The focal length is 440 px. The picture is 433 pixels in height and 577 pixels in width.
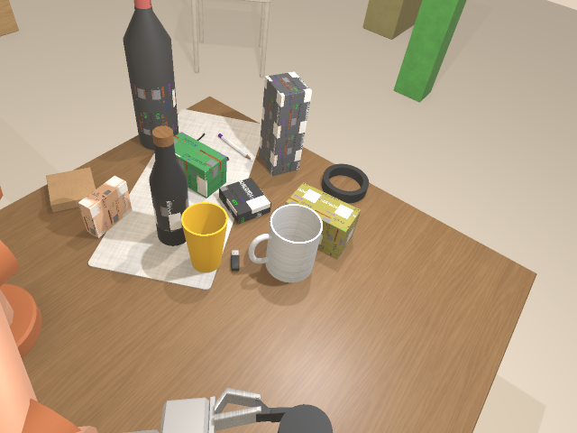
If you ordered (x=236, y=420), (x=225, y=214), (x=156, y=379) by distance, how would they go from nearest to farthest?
(x=236, y=420)
(x=156, y=379)
(x=225, y=214)

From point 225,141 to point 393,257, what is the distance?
1.515 feet

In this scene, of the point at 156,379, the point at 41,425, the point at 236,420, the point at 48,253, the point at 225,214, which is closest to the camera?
the point at 41,425

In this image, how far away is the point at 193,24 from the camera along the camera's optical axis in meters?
2.353

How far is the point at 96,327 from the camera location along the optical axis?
682 mm

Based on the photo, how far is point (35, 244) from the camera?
77.4 cm

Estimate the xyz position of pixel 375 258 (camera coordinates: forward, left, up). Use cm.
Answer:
(83.9, -16.6, -8.0)

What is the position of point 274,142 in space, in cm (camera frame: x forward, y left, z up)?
(90.6, 2.9, 15.3)

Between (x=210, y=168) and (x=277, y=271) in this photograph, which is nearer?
(x=277, y=271)

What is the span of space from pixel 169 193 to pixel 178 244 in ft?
0.430

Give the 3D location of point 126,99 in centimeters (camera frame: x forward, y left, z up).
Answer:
(230.2, 84.5, 61.0)

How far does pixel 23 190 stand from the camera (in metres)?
1.791

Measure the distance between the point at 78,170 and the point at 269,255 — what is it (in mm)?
433

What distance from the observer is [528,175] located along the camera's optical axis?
2.246 m

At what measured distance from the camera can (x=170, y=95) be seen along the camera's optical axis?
2.963 feet

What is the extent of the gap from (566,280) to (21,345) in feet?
6.254

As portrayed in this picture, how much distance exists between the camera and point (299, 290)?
2.527 ft

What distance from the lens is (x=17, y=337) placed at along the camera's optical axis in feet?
2.035

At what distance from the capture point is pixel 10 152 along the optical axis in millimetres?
1932

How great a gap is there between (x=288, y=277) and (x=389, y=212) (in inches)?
11.51

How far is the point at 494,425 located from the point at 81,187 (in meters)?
1.344

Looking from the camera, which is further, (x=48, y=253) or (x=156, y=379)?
(x=48, y=253)

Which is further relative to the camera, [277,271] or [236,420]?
[277,271]
